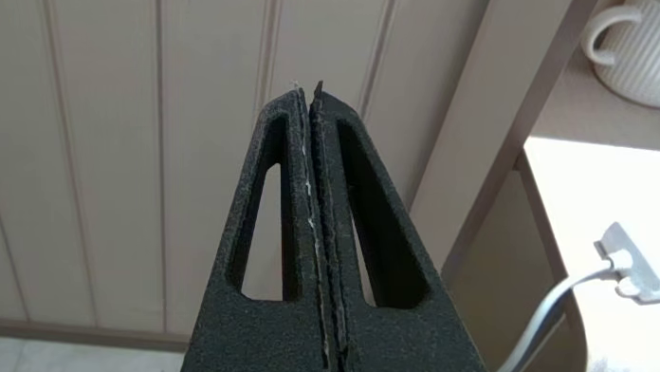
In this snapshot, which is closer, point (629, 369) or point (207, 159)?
point (629, 369)

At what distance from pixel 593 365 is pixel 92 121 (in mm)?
591

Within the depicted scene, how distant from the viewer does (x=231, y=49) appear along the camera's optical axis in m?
0.659

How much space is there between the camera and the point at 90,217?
889mm

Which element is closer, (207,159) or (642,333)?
(642,333)

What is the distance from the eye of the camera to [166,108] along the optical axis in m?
0.723

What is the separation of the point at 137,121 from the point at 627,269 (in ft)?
1.771

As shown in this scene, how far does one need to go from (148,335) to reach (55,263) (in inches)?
10.05

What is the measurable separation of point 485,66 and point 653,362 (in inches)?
10.95

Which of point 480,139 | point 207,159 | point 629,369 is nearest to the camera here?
point 629,369

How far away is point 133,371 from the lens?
1.177 m

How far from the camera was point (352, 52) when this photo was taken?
0.659 meters

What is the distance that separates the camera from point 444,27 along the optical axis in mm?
634

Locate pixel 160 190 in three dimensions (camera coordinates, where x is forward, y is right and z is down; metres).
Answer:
(0.836, -0.235, 0.006)

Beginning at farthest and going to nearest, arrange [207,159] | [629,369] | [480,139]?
1. [207,159]
2. [480,139]
3. [629,369]

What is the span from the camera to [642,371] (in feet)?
1.466

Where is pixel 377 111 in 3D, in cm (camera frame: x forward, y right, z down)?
(72.1, 5.3, -8.7)

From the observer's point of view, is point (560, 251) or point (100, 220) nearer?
point (560, 251)

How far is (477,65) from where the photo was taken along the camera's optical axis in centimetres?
61.7

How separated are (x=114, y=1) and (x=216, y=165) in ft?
0.854

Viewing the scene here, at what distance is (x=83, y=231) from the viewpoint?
3.000 feet

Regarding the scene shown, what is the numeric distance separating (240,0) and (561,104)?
0.327 m

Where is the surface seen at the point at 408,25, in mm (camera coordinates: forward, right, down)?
(632, 78, -164)
